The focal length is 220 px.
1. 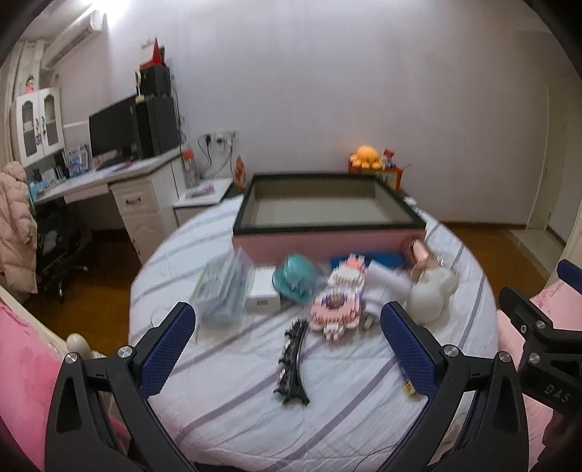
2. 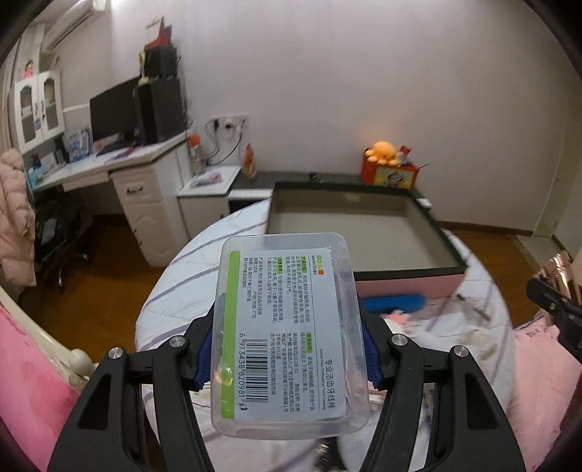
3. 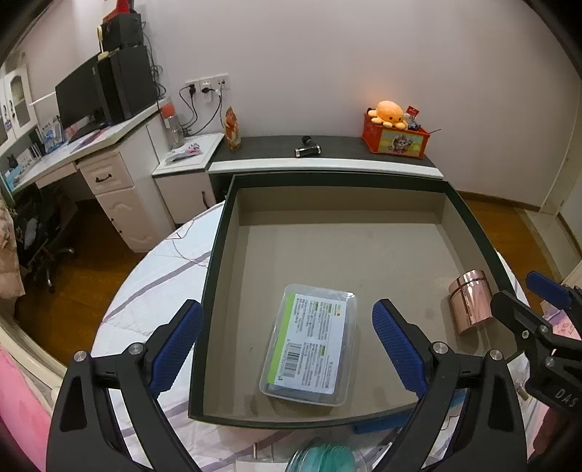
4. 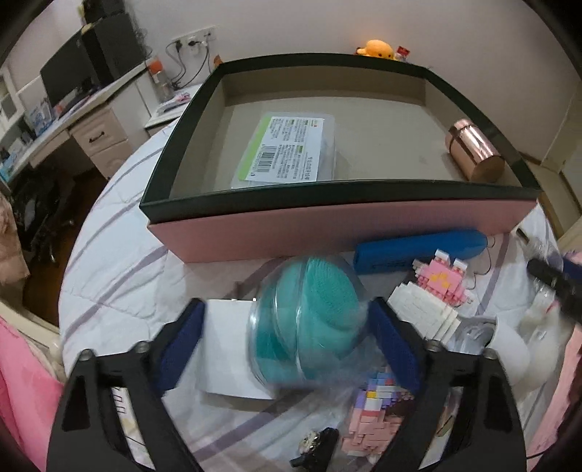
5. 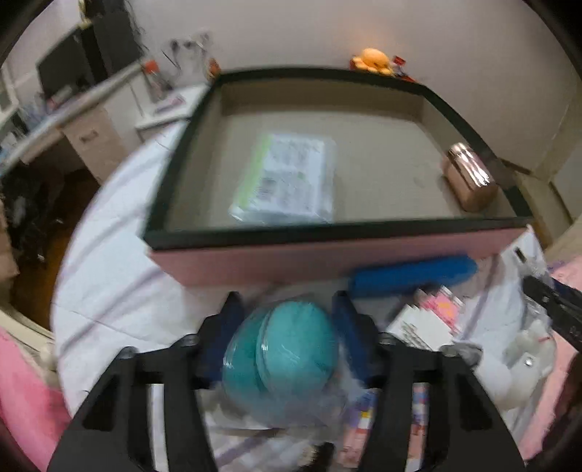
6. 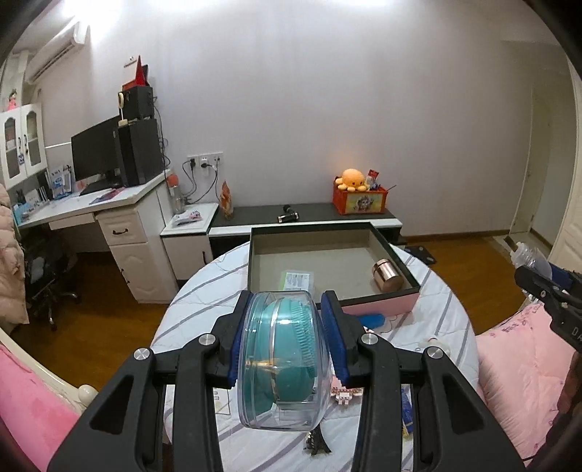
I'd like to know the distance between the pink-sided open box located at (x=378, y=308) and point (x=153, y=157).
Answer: 1369 millimeters.
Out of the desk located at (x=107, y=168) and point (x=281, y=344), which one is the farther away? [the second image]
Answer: The desk located at (x=107, y=168).
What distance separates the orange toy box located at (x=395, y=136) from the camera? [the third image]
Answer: 939 millimeters.
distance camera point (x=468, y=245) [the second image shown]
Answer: 1422 millimeters.
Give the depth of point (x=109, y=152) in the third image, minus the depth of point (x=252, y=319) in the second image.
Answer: 565 millimeters.
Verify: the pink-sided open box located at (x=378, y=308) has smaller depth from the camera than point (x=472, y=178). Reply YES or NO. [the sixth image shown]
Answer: YES.
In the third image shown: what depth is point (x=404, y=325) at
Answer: 80 millimeters.
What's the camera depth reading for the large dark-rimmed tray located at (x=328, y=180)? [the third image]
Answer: 247 millimeters.
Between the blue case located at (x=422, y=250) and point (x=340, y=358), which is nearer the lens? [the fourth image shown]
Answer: Point (x=340, y=358).
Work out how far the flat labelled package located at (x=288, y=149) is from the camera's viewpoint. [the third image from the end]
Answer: 134 millimeters.
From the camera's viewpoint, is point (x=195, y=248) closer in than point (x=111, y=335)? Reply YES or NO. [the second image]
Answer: YES.
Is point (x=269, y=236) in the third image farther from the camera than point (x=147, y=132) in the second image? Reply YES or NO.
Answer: NO.
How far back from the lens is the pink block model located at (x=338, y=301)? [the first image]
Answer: 220 millimeters.
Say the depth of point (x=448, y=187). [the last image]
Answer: 1566 millimeters.
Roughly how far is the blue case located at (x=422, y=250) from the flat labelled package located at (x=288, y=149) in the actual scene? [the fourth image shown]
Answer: 103 millimeters.
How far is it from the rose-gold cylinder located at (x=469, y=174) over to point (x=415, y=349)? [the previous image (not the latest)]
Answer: 168 millimeters.
